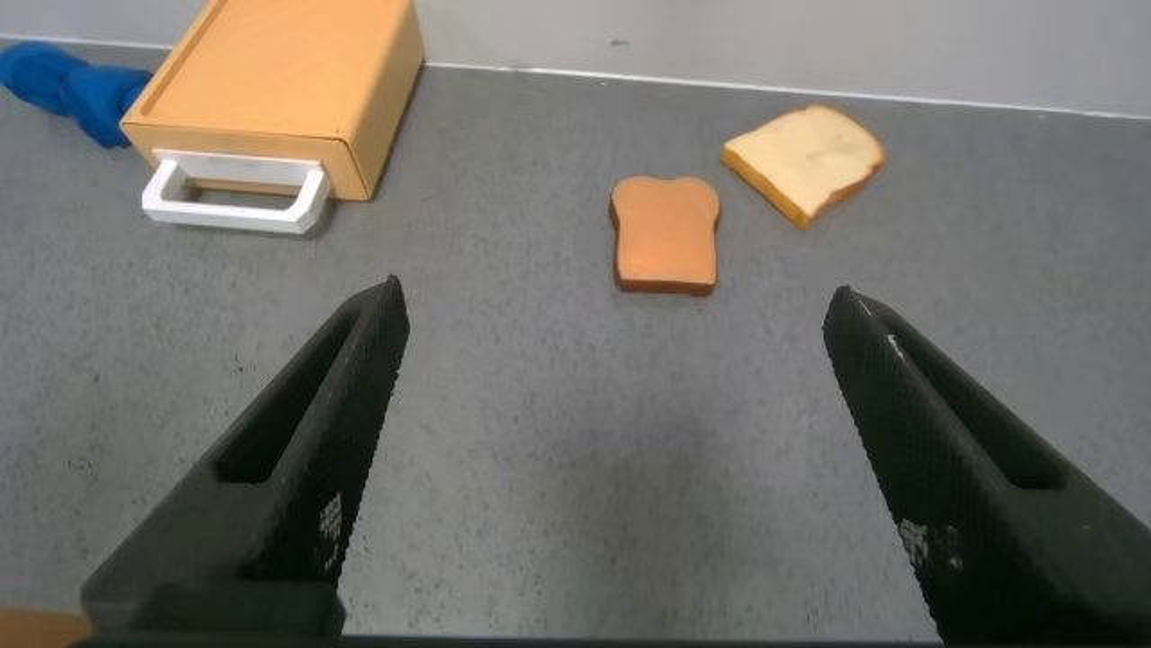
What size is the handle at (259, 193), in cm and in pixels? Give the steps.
Actual span: about 15.2 cm
Opposite edges: (149, 184), (326, 199)
Span in the image = sqrt((326 - 149)^2 + (199 - 184)^2) = 178 px
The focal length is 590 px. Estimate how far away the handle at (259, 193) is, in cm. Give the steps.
Depth = focal length * actual span / span in the image = 590 * 15.2 / 178 = 50.4 cm
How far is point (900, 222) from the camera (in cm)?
53.2
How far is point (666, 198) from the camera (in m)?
0.51
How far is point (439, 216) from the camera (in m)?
0.53
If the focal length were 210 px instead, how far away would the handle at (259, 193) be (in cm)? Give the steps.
Depth = focal length * actual span / span in the image = 210 * 15.2 / 178 = 17.9 cm
